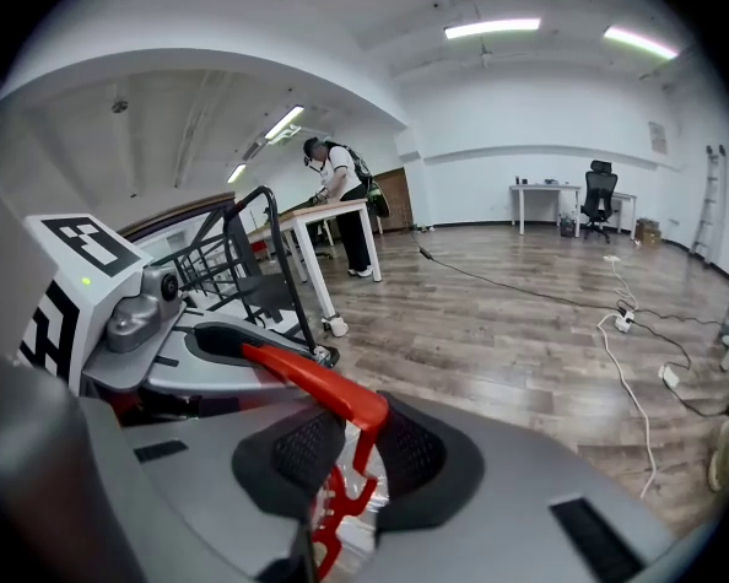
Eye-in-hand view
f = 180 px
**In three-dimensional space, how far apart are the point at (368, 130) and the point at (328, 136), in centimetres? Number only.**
112.1

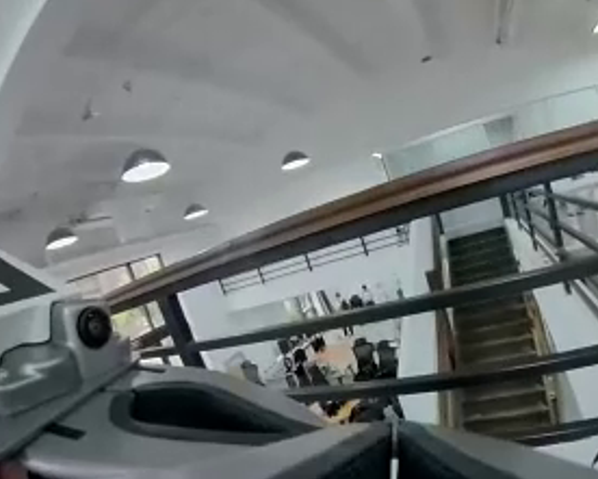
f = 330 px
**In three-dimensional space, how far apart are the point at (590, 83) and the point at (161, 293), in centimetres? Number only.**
675.7

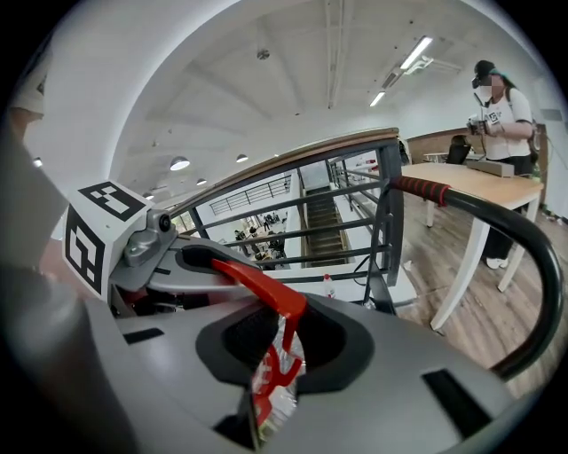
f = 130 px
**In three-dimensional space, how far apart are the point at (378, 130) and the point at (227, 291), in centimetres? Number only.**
72.3

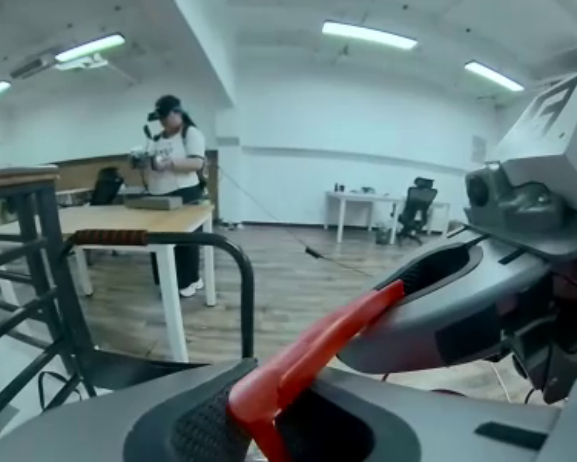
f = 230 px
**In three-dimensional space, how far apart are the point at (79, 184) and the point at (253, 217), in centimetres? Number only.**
389.1

